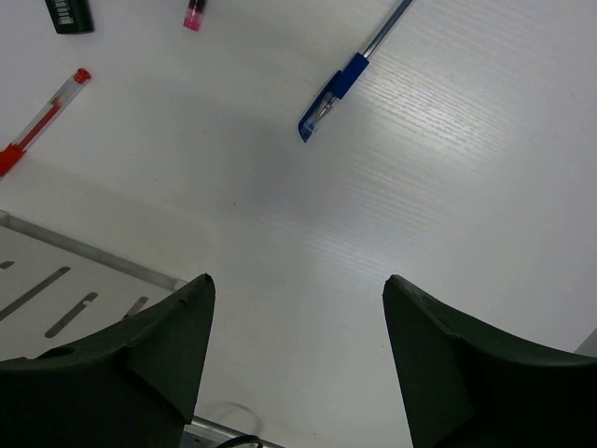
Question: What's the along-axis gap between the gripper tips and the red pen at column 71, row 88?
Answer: 0.164 meters

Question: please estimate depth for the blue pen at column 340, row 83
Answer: 0.237 meters

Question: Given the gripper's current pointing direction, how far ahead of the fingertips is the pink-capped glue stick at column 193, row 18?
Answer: 0.169 meters

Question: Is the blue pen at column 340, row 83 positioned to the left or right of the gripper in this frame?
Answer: right

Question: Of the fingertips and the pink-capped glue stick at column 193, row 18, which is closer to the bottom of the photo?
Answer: the fingertips

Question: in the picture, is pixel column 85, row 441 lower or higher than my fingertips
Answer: lower

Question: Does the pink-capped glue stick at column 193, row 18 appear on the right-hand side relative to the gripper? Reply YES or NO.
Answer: NO

